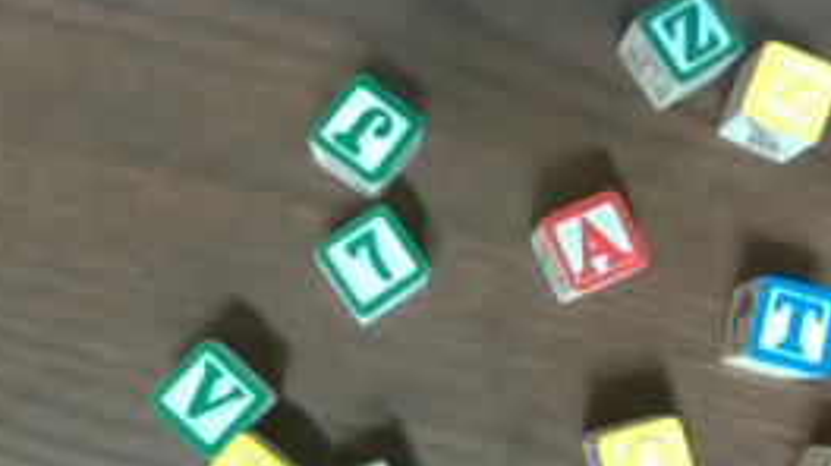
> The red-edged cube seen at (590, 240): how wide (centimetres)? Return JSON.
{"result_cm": 3.4}
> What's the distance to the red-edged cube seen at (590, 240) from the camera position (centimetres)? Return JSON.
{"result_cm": 35.8}
